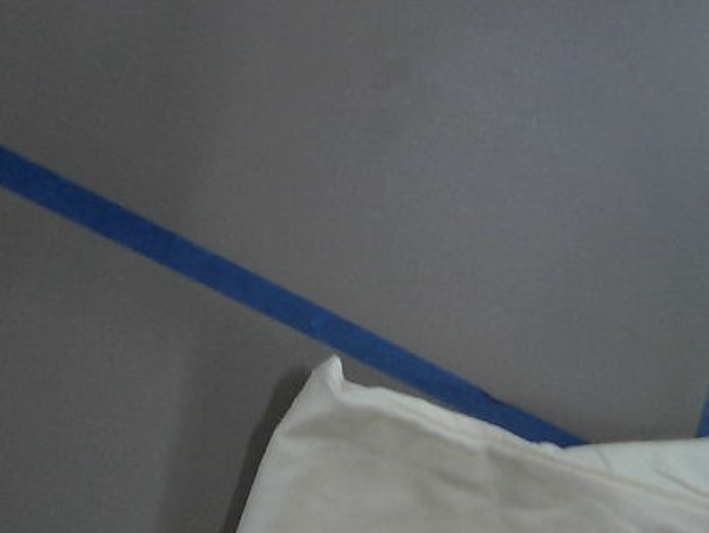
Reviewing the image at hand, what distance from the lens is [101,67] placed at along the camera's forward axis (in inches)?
8.65

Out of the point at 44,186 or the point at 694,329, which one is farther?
the point at 694,329

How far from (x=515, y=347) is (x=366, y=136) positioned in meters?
0.087

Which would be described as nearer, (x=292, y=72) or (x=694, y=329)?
(x=292, y=72)

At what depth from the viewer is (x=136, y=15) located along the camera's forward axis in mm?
224

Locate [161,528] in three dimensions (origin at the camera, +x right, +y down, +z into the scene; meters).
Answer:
(-0.054, 0.073, 0.221)

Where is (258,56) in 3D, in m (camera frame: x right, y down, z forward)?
(-0.030, -0.065, 0.238)

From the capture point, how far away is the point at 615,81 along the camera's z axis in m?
0.290

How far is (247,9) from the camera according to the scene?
237 millimetres

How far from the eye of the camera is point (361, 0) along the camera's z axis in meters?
0.252

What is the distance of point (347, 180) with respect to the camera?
24.7 cm

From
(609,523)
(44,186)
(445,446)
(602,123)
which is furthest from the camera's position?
(602,123)

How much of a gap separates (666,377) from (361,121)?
5.83 inches

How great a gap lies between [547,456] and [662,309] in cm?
8.0

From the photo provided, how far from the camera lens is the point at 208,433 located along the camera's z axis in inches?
8.91

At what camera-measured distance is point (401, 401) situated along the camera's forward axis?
0.236 metres

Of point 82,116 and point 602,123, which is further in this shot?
point 602,123

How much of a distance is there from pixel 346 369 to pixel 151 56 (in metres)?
0.111

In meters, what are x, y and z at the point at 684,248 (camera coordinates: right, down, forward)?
(0.125, -0.007, 0.298)

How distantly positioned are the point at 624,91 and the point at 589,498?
14.7cm

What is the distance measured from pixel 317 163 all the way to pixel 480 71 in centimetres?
7.0

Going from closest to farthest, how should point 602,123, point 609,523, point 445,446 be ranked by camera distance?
1. point 445,446
2. point 609,523
3. point 602,123

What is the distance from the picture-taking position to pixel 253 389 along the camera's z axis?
23.2cm
